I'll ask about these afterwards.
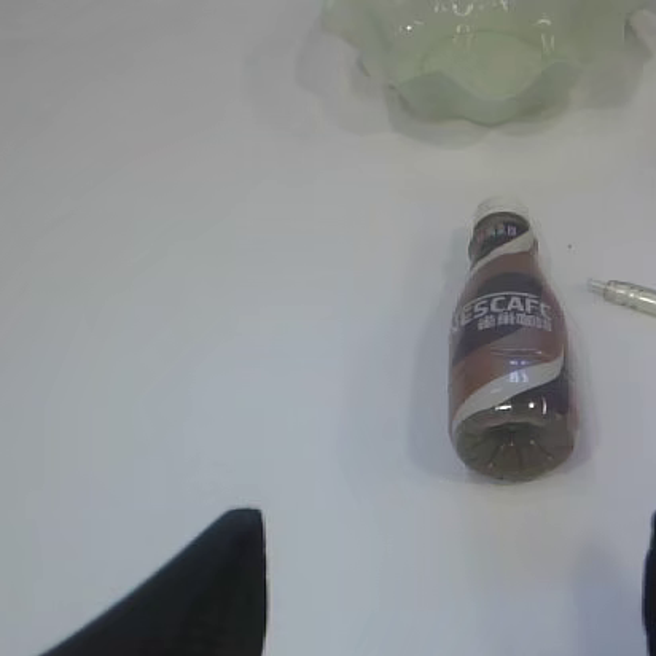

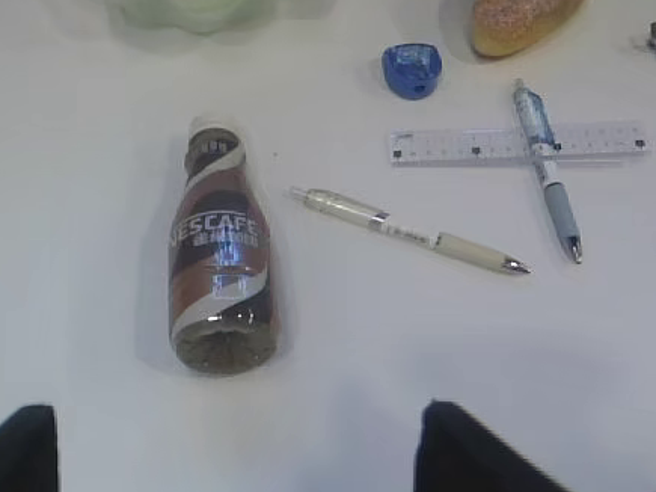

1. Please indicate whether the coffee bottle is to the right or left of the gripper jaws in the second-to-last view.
Right
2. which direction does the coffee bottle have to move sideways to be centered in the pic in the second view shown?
Right
